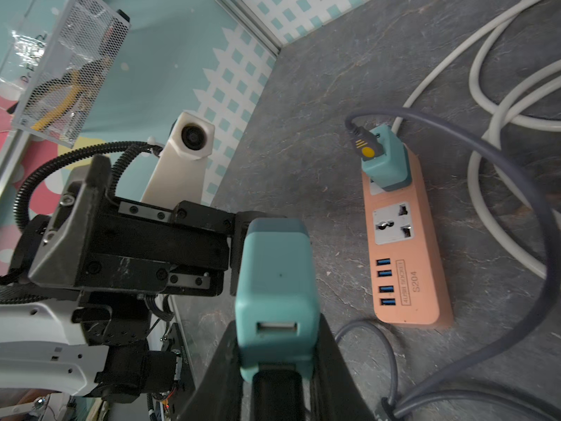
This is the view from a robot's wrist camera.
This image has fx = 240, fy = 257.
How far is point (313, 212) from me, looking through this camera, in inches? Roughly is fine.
14 inches.
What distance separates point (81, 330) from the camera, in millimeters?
243 millimeters.
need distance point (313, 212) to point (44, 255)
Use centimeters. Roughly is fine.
29 centimeters.
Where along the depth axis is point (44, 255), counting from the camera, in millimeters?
116 millimeters.
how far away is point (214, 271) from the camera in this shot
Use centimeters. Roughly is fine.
20 centimeters.
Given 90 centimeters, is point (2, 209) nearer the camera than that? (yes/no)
Yes.
